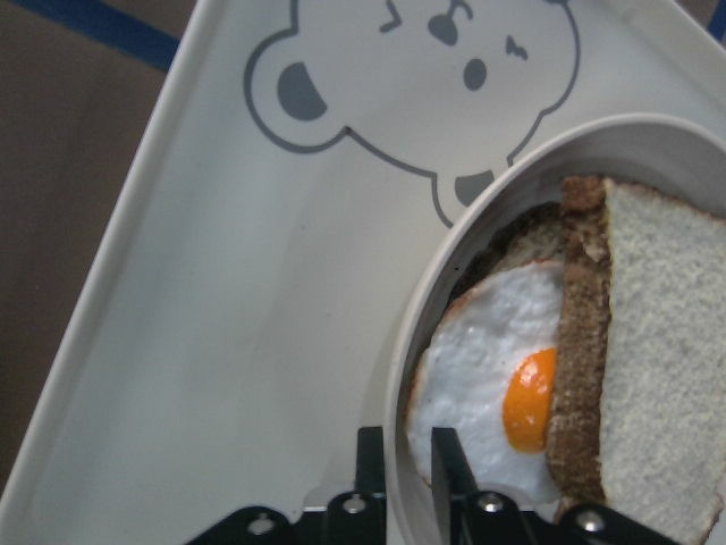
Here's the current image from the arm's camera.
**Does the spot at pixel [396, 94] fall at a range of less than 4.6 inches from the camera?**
No.

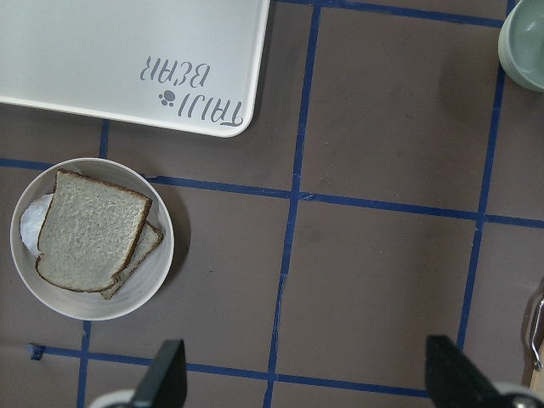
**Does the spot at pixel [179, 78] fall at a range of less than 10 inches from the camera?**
No.

